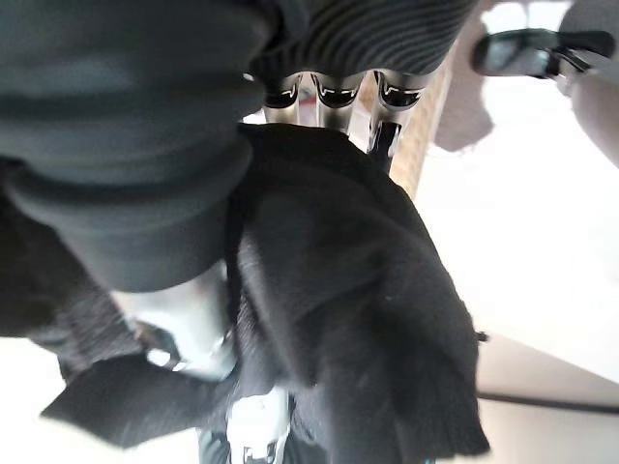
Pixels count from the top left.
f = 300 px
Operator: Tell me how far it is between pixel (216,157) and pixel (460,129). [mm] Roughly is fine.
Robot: 650
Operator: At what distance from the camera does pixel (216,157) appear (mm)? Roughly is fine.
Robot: 60
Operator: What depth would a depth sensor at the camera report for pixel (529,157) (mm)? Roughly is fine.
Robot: 572
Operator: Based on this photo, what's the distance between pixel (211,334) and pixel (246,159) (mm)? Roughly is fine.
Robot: 45
